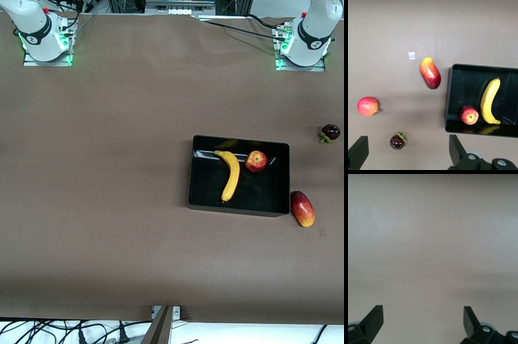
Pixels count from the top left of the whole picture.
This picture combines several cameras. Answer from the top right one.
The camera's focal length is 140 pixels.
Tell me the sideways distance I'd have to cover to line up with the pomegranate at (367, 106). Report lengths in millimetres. left: 179 mm
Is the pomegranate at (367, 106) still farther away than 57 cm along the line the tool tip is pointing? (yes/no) no
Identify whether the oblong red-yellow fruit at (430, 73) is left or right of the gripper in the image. right
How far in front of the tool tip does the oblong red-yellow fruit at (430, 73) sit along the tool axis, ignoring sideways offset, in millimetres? about 348 mm
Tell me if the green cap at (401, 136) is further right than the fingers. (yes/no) no
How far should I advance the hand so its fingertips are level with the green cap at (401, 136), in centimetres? about 38.4 cm
